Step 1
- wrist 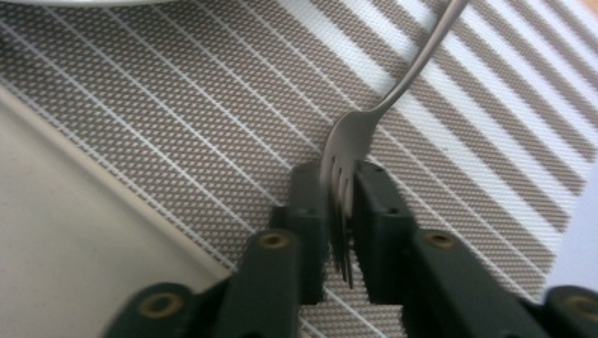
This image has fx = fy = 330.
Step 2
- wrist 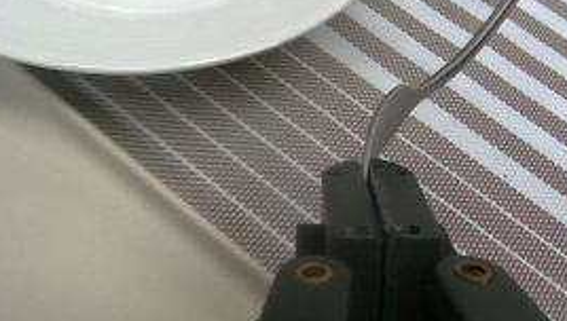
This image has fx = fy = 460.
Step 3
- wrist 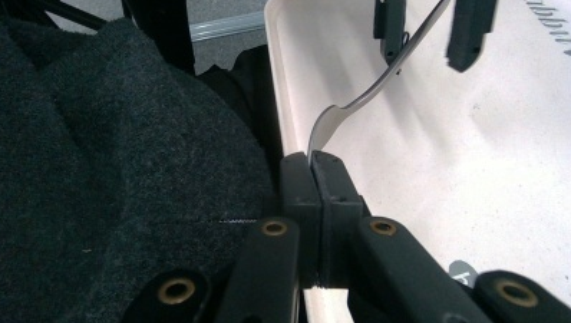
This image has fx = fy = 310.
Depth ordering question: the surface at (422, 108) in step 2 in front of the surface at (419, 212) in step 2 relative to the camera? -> no
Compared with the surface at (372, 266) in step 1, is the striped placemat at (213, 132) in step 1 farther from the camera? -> yes
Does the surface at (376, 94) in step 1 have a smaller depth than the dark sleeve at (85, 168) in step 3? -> yes
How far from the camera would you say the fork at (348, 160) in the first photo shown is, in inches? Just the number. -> 4.0
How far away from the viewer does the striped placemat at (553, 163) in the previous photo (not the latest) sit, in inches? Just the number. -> 7.2
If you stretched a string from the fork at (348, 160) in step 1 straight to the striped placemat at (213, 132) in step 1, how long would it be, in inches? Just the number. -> 1.8
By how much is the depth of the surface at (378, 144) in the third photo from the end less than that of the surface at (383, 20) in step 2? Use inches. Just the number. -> 3.0
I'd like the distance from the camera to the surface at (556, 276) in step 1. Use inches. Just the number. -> 5.6
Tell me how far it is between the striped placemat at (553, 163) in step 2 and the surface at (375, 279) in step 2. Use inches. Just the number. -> 5.6
